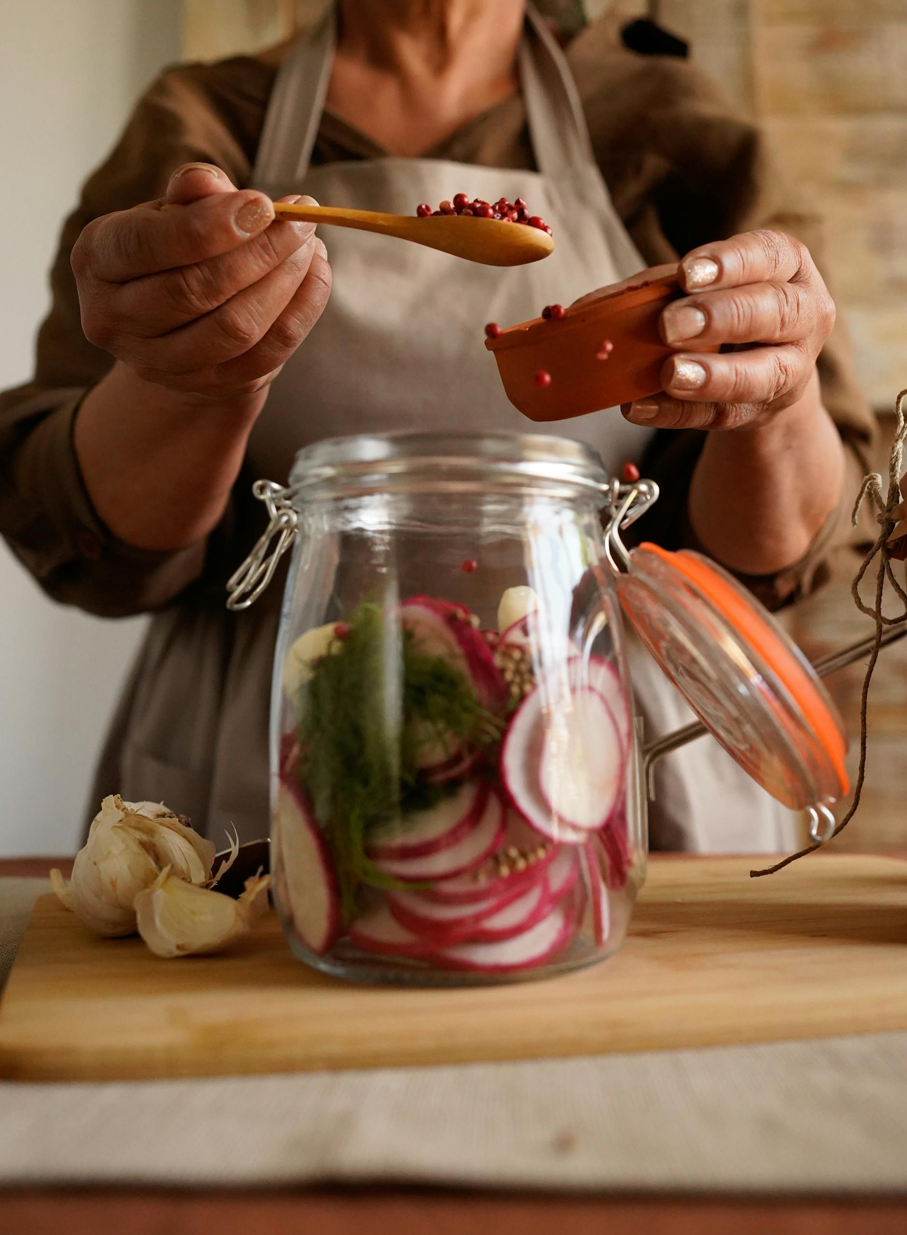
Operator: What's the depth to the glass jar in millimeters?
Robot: about 478 millimetres
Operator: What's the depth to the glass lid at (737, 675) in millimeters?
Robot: about 508 millimetres
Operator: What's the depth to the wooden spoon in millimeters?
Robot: about 540 millimetres
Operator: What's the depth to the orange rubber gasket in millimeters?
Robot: about 509 millimetres
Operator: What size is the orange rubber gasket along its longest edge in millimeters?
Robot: about 102 millimetres
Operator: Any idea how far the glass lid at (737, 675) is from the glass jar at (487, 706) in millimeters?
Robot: about 86 millimetres
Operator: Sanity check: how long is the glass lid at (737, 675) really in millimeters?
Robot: about 103 millimetres
